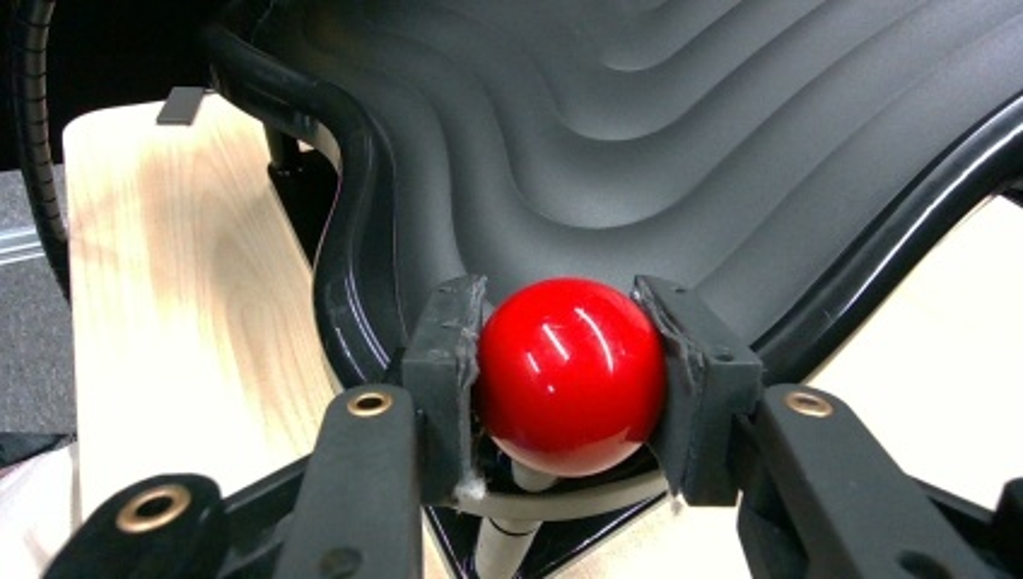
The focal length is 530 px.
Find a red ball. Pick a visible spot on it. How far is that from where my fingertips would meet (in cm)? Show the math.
Where the fingertips would meet: at (552, 319), depth ≈ 11.2 cm
Red ball: at (570, 387), depth ≈ 7.5 cm
Ahead = object depth - fingertip depth = 7.5 - 11.2 = -3.7 cm
Right of the fingertips ≈ 0.0 cm
Down from the fingertips ≈ 0.8 cm
Total distance = √(ahead² + right² + down²) = √((-3.7)² + 0.0² + 0.8²) = 3.8 cm
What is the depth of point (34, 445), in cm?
25.5
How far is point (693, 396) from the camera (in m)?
0.072
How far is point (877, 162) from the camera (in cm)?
14.2
